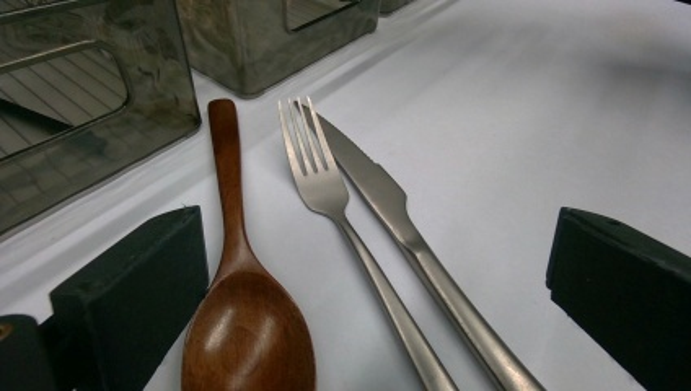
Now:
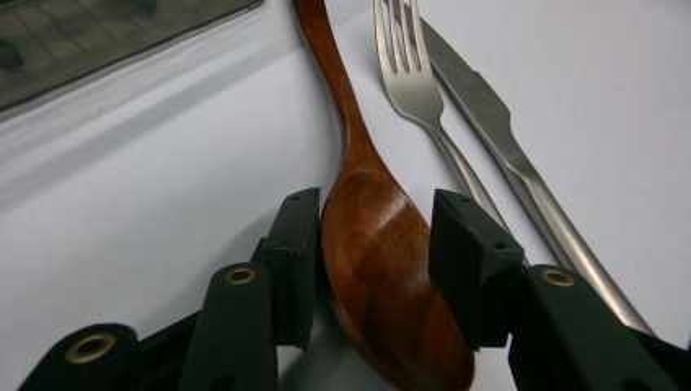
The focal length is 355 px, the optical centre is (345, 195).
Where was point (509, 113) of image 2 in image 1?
[405, 195]
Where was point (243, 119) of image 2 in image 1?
hidden
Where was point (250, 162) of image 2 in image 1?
hidden
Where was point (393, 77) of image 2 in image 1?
[303, 179]
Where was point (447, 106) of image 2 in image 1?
[352, 197]
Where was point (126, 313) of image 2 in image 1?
out of view
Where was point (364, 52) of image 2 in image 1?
[281, 161]
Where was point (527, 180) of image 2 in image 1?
[417, 252]
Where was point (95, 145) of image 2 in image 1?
[45, 269]
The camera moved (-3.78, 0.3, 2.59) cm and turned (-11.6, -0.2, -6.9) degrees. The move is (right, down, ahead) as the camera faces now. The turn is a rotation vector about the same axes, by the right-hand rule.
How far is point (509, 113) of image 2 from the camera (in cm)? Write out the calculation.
Same point in image 1: (405, 195)
Lens distortion: small
With the camera's turn undone = (405, 195) rotated by (11.6, 0.2, 6.9) degrees = (411, 130)
Shift in x = 411 - 509 = -98 px
Pixels from centre = 411 - 345 = 66 px
Depth = (focal length * move right - pixels from centre * move ahead) / shift = (355 * (-3.78) - 66 * 2.59) / (-98) = (-1341.9 - 170.94) / (-98) = -1512.84 / (-98) = 15.4 cm
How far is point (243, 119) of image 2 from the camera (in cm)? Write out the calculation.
Same point in image 1: hidden, so can't triangulate
Depth ≈ 13.2 cm
